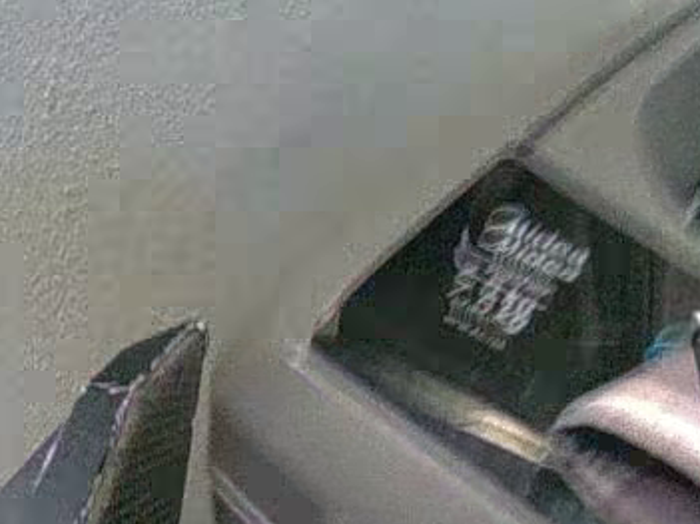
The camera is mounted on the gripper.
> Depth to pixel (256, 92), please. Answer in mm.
381
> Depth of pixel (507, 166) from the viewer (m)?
0.258
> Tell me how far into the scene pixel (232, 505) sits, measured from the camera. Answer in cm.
22.5
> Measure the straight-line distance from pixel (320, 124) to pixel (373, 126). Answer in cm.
4.8
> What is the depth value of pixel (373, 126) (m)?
0.459
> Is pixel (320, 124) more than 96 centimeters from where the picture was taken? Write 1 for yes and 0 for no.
0
